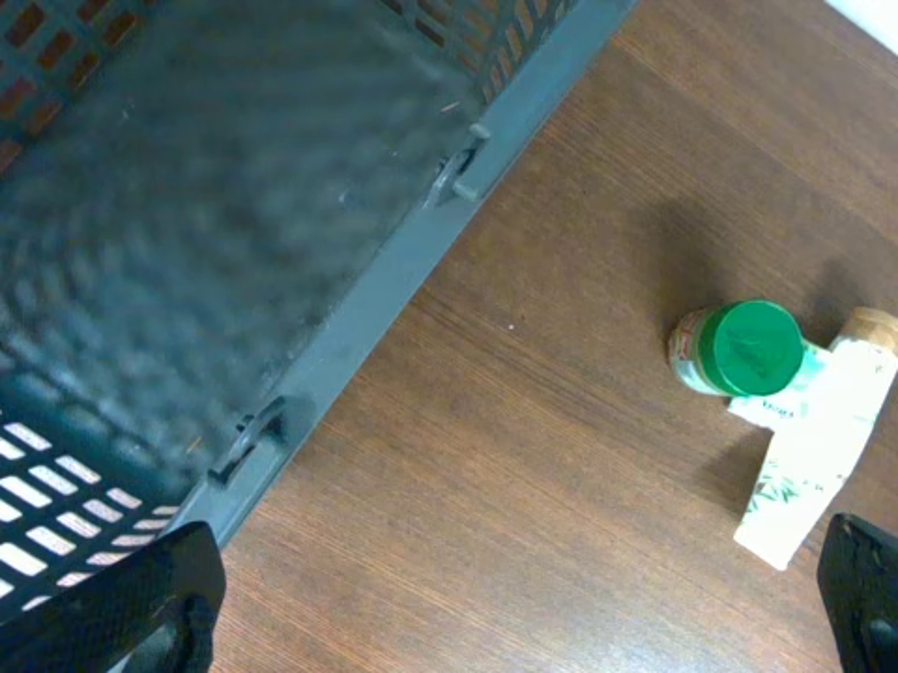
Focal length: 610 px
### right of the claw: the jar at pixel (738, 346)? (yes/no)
Yes.

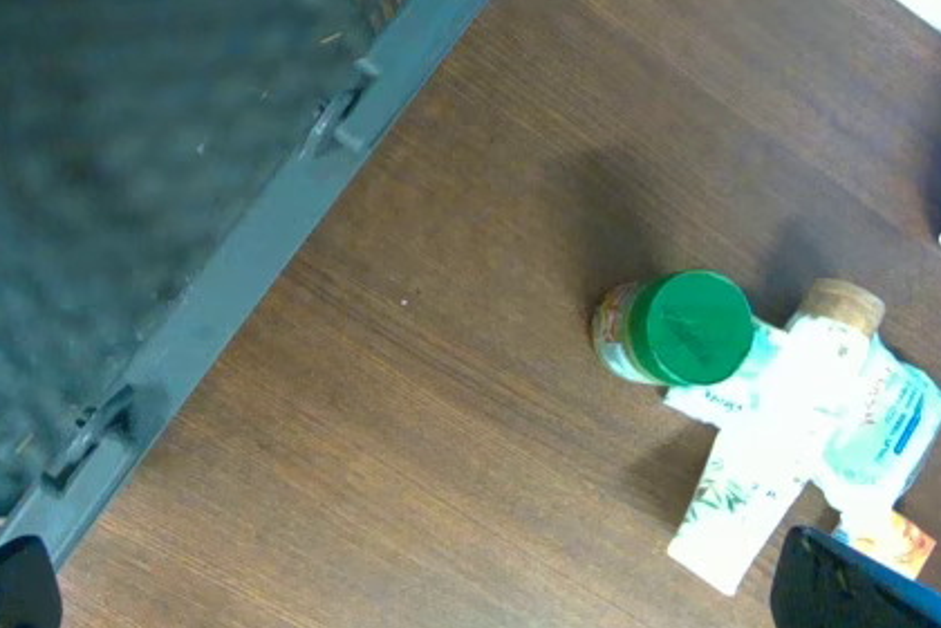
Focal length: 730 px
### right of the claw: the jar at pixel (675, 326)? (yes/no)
Yes.

